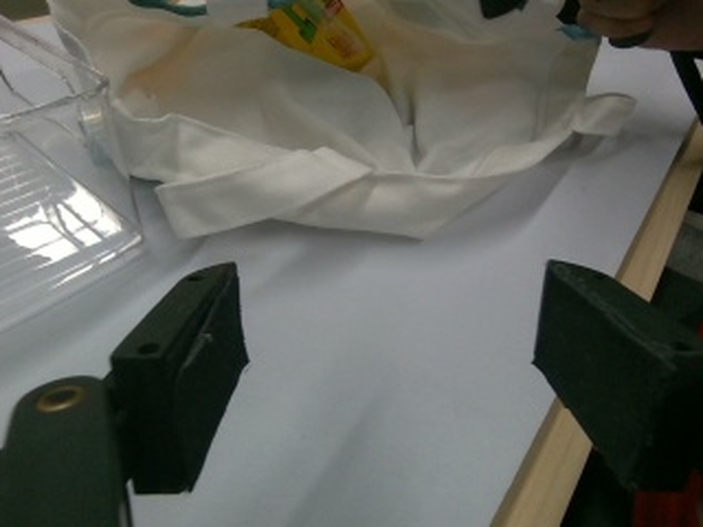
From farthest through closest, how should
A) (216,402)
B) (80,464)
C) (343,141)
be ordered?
(343,141), (216,402), (80,464)

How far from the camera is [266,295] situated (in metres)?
0.207

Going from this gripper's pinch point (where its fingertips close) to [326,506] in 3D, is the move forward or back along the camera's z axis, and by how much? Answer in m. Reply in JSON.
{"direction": "forward", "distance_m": 0.033}

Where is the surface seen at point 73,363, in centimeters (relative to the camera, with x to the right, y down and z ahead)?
(-10.3, 3.7, 17.3)

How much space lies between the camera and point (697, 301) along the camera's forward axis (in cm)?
33.3

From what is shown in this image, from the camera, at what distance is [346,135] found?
25.9 cm

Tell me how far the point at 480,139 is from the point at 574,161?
0.259ft

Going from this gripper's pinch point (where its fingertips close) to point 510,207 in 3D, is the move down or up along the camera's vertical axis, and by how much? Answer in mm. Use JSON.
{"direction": "up", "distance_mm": 38}

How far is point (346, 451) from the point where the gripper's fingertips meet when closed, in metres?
0.074

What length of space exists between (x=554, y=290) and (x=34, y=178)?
267 mm

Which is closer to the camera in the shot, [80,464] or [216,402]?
[80,464]

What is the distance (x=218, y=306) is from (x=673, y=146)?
0.377 metres

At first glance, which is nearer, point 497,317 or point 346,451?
point 346,451

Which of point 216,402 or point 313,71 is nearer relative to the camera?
point 216,402

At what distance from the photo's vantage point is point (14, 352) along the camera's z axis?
17.4cm

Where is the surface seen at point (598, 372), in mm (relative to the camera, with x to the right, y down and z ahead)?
(40, 18, 77)

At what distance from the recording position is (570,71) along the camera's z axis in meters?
0.309

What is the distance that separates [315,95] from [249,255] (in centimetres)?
11.1

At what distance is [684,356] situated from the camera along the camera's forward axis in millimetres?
63

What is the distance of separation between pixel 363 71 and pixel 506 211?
0.129 meters

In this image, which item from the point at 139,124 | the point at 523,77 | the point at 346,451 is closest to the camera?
the point at 346,451

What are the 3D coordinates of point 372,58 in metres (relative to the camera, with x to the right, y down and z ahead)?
(0.013, -0.134, 0.309)

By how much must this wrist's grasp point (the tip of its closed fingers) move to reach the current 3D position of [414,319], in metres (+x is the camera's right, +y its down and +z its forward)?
(0.018, 0.018, 0.093)

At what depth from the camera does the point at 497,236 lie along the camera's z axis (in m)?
0.254

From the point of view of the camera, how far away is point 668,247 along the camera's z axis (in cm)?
27.3

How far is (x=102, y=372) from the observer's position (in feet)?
0.561

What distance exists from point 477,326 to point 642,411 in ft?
0.461
